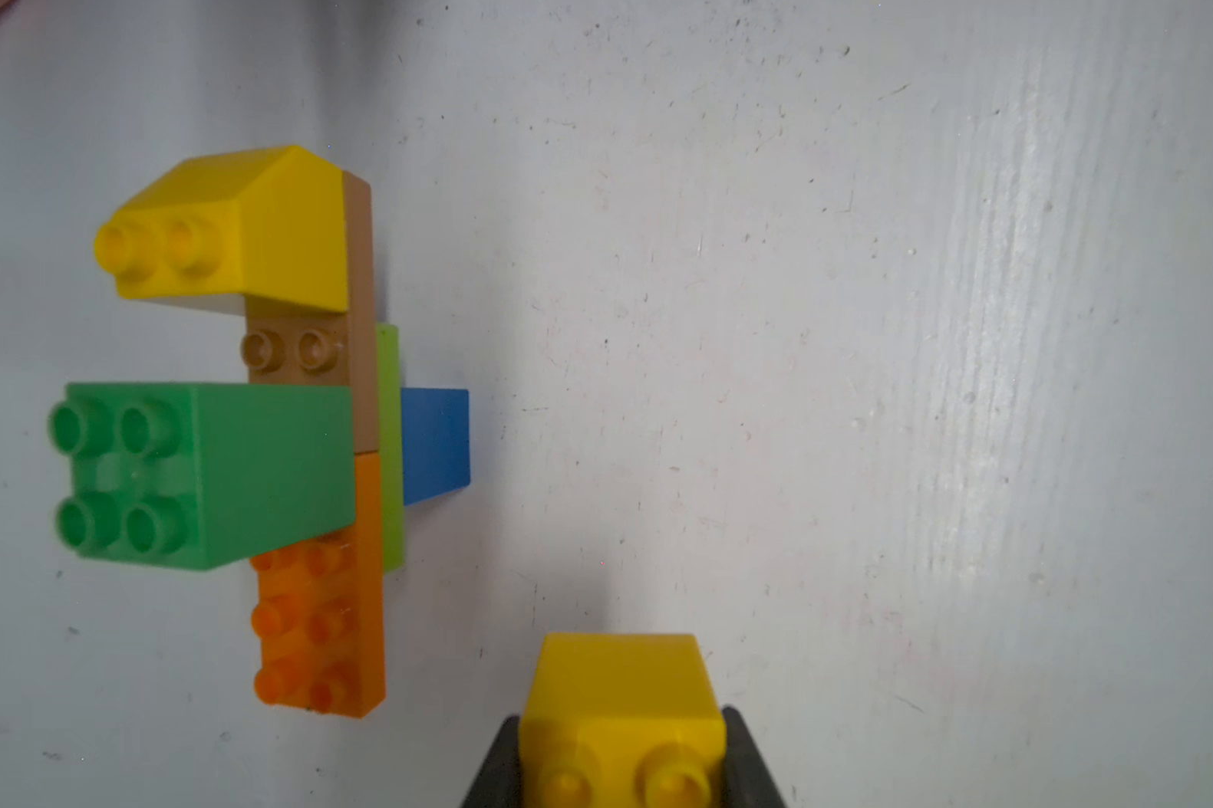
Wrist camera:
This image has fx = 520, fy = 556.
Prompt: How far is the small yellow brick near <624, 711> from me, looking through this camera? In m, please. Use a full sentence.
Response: The small yellow brick near <624, 711> appears at a camera distance of 0.080 meters.

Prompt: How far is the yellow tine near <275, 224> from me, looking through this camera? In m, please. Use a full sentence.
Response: The yellow tine near <275, 224> appears at a camera distance of 0.103 meters.

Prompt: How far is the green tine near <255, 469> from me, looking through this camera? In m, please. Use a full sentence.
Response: The green tine near <255, 469> appears at a camera distance of 0.102 meters.

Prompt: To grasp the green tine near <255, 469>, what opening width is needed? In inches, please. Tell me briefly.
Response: The width of the green tine near <255, 469> is 1.2 inches.

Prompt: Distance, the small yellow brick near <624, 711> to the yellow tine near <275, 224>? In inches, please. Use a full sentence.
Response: Measured point to point, the small yellow brick near <624, 711> and the yellow tine near <275, 224> are 4.3 inches apart.

